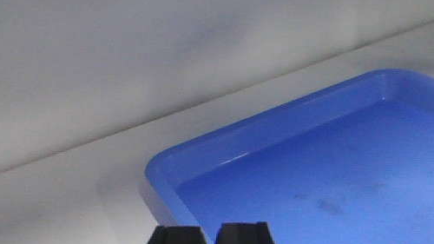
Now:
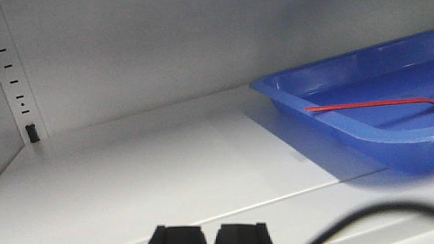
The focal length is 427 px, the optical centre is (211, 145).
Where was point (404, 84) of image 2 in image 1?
[292, 167]
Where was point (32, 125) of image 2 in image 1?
out of view
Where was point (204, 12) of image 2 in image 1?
[86, 54]
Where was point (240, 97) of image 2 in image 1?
[132, 153]
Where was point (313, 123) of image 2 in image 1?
out of view
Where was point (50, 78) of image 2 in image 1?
out of view
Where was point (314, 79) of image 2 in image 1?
[209, 153]
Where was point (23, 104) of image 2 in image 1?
out of view
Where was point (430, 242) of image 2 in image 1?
out of view
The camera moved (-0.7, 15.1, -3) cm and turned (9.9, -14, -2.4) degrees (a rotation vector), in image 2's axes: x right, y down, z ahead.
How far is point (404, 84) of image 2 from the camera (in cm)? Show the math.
Same point in image 1: (292, 167)
Lens distortion: small
Corrected for the turn = (292, 167) rotated by (-9.9, 14, 2.4) degrees = (409, 254)
Shift in y = 254 − 84 = 170 px
Pixels from centre = 254 − 145 = 109 px
Depth = (focal length × move down − pixels from centre × move ahead) / shift = (427 × 15.1 − 109 × (-3)) / 170 = (6447.7 − (-327)) / 170 = 6774.7 / 170 = 39.9 cm
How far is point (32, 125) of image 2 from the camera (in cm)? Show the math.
Same point in image 1: out of view, so can't triangulate
Depth by eye ≈ 53.8 cm
